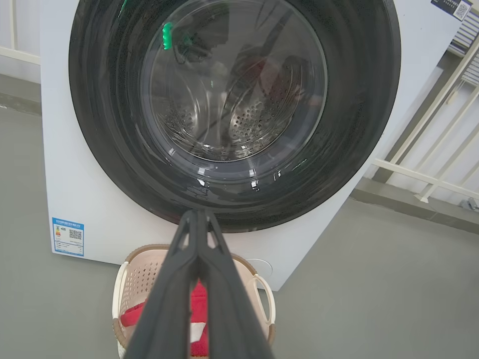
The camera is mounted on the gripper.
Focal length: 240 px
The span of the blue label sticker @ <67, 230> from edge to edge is 63 mm.
